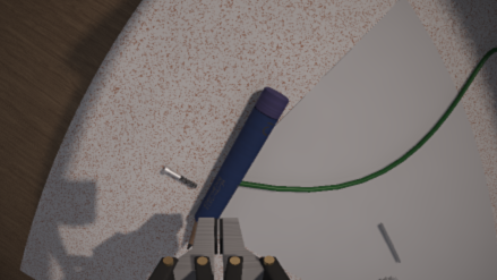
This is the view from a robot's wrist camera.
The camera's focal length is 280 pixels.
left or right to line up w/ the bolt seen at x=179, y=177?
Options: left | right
left
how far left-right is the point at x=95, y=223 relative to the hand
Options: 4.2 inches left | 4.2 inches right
4.2 inches left
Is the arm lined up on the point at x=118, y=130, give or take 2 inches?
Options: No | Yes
No
